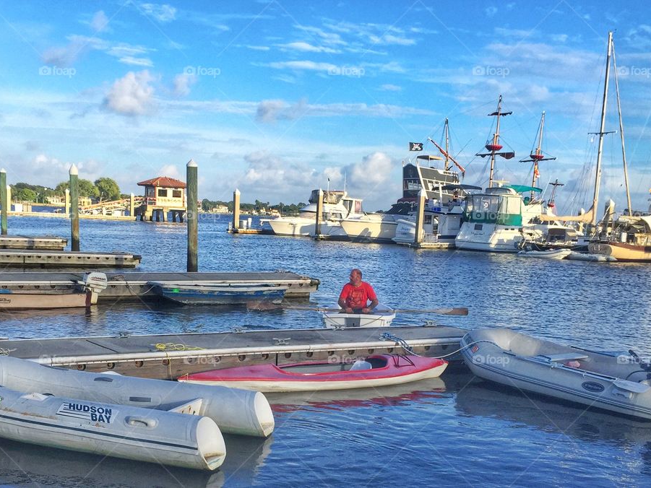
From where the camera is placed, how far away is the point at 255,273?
2447 centimetres

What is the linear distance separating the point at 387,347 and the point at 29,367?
7.40 m

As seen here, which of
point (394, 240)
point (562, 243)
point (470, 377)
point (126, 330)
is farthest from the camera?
point (394, 240)

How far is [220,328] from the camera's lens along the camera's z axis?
18.2m

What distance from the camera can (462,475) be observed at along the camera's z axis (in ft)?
27.8

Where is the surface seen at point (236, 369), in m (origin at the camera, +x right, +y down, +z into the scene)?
(-1.72, 2.43, 11.19)

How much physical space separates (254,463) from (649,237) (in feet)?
194

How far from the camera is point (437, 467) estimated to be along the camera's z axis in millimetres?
8722

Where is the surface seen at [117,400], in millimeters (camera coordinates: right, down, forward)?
(-3119, 2346, 8686)

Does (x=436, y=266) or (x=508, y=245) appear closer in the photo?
(x=436, y=266)

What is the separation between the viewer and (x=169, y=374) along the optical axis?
37.2ft

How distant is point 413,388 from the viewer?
489 inches

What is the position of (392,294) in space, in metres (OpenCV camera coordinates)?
(3.23, 2.45, 27.64)

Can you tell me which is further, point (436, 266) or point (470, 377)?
point (436, 266)

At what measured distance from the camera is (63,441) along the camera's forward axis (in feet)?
26.6

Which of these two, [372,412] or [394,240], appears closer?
[372,412]

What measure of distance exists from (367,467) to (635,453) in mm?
4586

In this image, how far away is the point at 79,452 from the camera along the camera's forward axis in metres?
8.26

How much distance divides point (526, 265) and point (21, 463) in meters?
45.4

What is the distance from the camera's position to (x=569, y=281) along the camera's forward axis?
36784mm

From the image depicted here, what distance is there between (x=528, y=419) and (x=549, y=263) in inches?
1676

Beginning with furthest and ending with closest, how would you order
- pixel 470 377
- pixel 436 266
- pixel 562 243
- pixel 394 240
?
1. pixel 394 240
2. pixel 562 243
3. pixel 436 266
4. pixel 470 377

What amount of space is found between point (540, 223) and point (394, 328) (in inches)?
2194
